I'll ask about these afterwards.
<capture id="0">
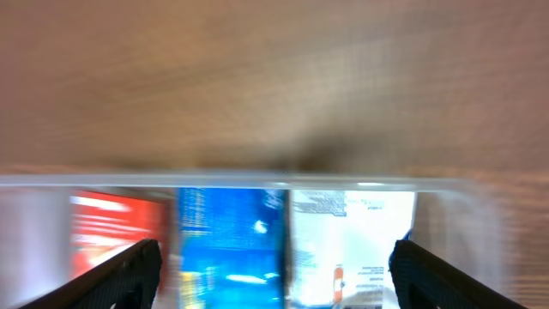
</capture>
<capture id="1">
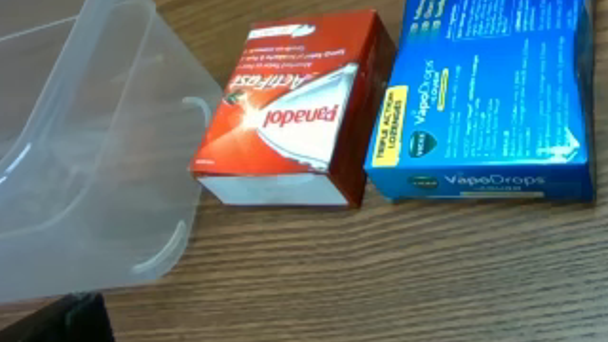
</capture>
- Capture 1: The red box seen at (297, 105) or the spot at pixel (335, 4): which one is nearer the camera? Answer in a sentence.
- The red box seen at (297, 105) is closest.
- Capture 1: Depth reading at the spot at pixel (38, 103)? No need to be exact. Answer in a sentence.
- The depth is 223 millimeters.
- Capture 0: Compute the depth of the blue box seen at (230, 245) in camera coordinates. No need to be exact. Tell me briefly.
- 210 millimeters from the camera.
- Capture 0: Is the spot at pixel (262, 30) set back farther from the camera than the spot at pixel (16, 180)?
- no
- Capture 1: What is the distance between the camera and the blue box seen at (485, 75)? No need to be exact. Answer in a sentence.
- The depth is 224 millimeters.
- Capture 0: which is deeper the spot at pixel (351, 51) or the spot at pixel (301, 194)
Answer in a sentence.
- The spot at pixel (351, 51) lies farther out.
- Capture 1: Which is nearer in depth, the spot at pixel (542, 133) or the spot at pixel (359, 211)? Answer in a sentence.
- That would be the spot at pixel (542, 133).
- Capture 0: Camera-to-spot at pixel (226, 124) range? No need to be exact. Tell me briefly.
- 245 millimeters.
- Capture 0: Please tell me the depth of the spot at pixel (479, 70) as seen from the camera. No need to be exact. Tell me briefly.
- 206 millimeters, roughly.
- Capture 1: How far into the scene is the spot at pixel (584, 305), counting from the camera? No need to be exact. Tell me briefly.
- 196 millimeters or so.
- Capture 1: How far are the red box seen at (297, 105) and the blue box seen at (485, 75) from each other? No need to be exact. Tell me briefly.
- Just about 82 millimeters.
